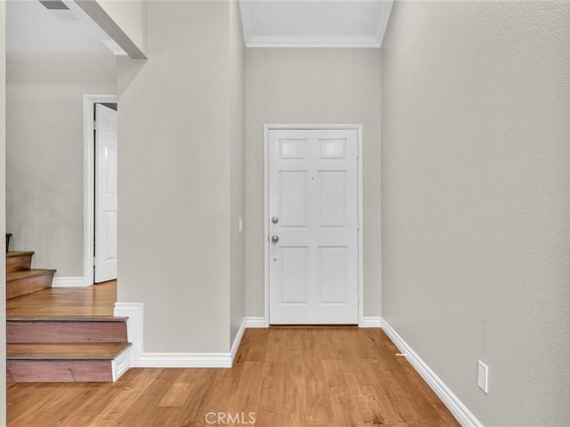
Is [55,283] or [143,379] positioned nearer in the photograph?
[143,379]

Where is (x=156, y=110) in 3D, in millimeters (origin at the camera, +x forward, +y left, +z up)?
(2960, 956, 768)

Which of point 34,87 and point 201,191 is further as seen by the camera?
point 34,87

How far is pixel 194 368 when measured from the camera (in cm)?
289

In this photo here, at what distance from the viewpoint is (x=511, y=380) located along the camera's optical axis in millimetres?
1569

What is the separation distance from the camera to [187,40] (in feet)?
9.68

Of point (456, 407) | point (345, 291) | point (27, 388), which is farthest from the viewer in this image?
point (345, 291)

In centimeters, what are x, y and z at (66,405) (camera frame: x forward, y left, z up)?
(232, 127, -112)

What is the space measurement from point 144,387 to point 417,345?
187cm

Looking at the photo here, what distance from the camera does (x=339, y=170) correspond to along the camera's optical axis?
4.08 metres

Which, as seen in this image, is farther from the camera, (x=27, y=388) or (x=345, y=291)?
(x=345, y=291)

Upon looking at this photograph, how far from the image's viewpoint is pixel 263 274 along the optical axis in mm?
4055

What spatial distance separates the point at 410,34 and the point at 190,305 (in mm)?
2613

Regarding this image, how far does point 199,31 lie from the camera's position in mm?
2950

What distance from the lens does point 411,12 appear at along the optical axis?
9.63 feet

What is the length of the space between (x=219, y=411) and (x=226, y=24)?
262 centimetres

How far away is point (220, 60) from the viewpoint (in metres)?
2.95

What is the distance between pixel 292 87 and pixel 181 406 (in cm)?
309

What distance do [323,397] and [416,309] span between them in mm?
930

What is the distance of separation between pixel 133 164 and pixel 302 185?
5.68 ft

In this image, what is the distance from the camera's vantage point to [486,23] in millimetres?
1762

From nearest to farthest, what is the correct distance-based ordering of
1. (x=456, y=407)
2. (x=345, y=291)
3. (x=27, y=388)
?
(x=456, y=407) < (x=27, y=388) < (x=345, y=291)

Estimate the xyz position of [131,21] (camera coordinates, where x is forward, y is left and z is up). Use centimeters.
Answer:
(267, 103, 129)
